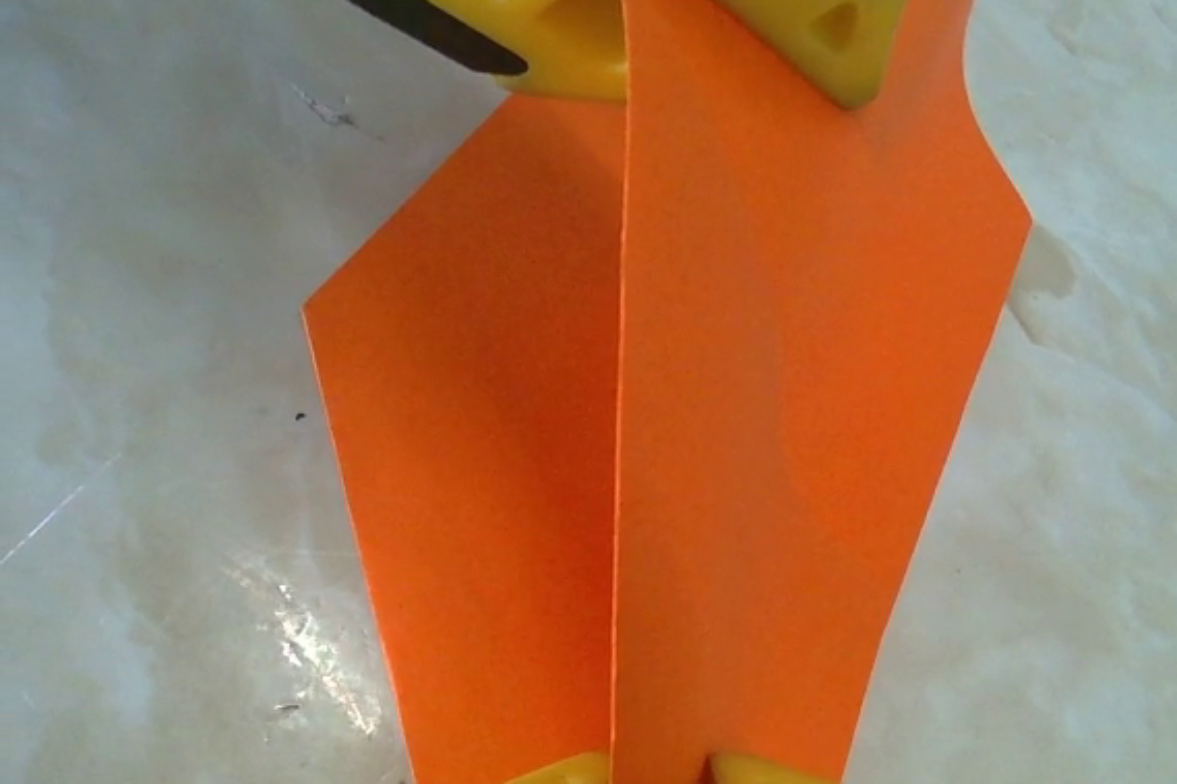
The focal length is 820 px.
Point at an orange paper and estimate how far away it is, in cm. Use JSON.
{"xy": [646, 369], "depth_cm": 7.5}
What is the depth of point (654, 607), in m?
0.080
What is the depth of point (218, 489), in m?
0.105
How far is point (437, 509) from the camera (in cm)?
11.0
